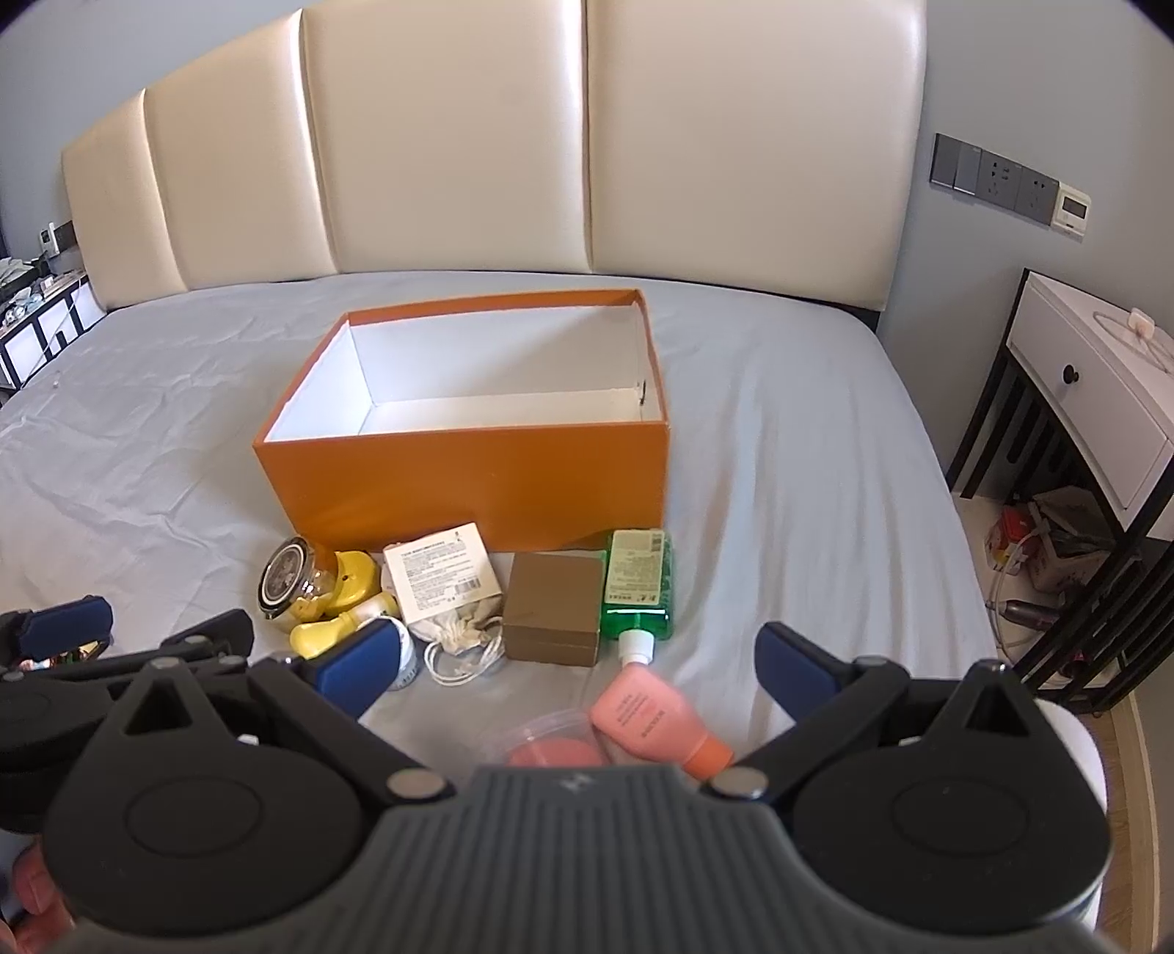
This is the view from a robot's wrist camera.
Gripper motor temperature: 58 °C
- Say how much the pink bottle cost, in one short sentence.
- I can't tell its price from a photo.
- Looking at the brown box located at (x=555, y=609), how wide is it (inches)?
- Something like 2.4 inches.
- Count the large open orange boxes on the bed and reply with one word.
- One
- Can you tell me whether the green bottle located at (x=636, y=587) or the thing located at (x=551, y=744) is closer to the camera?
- The thing located at (x=551, y=744) sits closer.
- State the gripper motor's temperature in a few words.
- 58 °C
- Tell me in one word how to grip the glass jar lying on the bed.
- Gently
